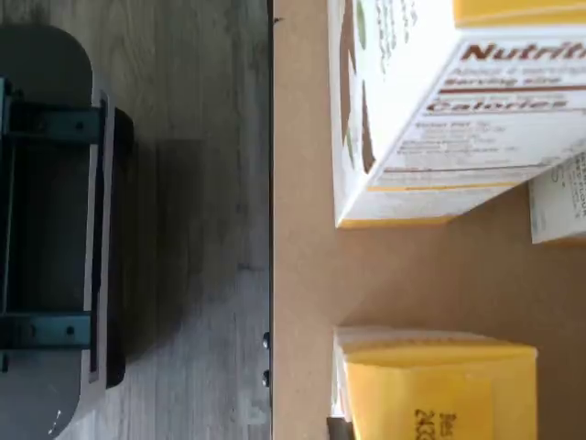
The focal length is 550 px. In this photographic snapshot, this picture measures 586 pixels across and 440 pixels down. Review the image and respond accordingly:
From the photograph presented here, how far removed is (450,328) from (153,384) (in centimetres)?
78.4

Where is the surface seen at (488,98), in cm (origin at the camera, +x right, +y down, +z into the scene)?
(3.2, -2.3, 9.5)

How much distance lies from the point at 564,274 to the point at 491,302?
0.122 ft

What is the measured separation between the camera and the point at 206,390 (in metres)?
0.94

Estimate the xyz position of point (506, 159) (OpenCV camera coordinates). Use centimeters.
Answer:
(5.2, -1.8, 14.0)

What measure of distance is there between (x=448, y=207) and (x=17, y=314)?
52.5cm

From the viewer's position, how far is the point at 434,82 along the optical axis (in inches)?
3.46

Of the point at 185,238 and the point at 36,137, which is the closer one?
the point at 36,137

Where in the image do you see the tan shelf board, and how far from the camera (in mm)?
[301, 276], 260 mm

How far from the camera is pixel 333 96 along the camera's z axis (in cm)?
25.1

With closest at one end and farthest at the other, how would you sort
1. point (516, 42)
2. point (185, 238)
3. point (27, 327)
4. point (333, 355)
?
point (516, 42), point (333, 355), point (27, 327), point (185, 238)

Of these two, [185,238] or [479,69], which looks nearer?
[479,69]

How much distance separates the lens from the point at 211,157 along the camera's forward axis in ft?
3.27

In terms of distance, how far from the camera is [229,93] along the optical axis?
3.327 ft

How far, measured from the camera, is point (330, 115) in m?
0.27

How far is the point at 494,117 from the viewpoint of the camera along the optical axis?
106 millimetres

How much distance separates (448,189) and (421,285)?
0.311 ft

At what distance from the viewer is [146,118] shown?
100.3 cm
